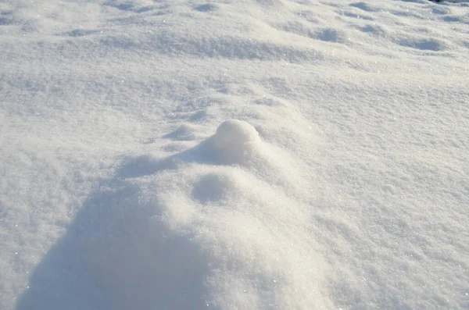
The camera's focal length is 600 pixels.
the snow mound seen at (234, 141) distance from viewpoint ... 149 centimeters.
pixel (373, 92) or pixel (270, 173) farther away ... Pixel (373, 92).
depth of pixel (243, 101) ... 186 centimeters.
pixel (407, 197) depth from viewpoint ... 150 centimeters.
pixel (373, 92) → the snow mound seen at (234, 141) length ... 68 centimeters.
